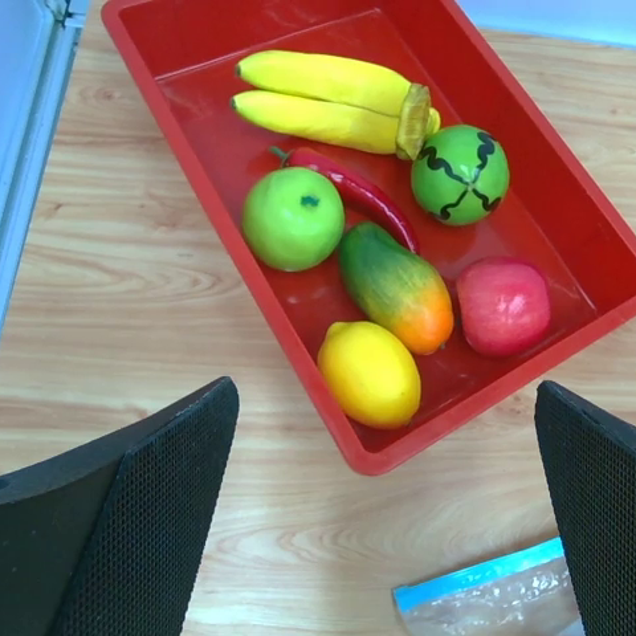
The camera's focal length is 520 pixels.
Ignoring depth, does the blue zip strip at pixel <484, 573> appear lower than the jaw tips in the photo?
yes

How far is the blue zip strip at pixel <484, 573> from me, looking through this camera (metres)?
about 0.38 m

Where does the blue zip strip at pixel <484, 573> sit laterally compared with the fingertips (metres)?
right: 0.07 m

